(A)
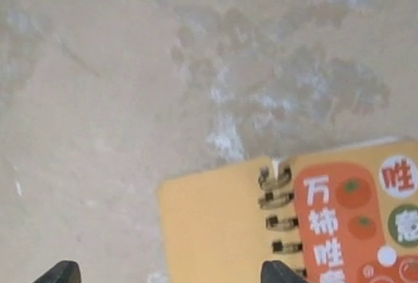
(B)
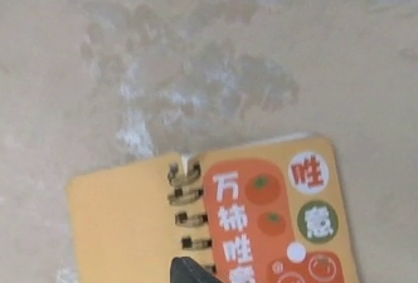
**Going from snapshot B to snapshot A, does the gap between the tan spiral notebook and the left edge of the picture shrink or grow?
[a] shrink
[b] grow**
b

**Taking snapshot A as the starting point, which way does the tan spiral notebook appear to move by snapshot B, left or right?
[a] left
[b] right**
a

